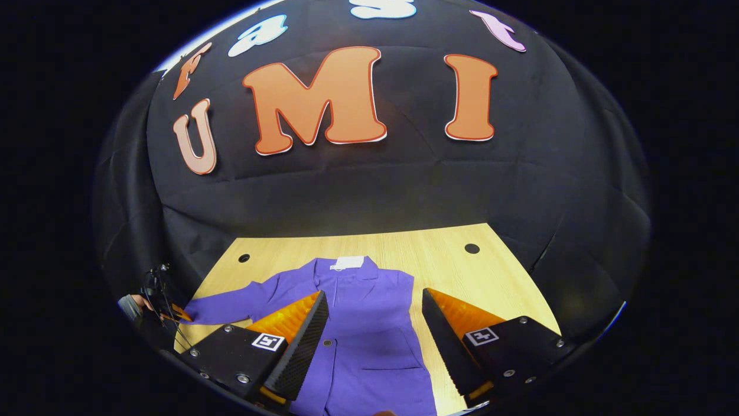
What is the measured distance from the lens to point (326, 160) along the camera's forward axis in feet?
1.622

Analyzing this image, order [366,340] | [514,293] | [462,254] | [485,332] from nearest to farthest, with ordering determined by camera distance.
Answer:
[485,332], [366,340], [514,293], [462,254]

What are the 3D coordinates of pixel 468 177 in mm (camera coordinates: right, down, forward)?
(313, -111, 535)

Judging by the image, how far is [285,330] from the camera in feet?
0.265

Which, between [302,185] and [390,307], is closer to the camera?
[390,307]

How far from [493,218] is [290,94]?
84.0cm

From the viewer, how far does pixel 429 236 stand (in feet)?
2.189

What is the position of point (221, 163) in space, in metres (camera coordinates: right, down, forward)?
(-0.485, -0.171, 0.466)

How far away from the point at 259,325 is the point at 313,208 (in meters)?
0.552

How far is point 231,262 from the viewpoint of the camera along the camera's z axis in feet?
1.915

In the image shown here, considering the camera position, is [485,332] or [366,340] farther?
[366,340]

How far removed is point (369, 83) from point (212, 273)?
35.09 inches

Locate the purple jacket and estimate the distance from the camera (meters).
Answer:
(367,345), 0.304 meters

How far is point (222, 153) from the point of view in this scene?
1.459 ft

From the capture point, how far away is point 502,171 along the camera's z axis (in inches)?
20.13

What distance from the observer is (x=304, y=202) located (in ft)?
1.952

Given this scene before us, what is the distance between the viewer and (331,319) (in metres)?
0.367

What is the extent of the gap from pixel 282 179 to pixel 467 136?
554mm
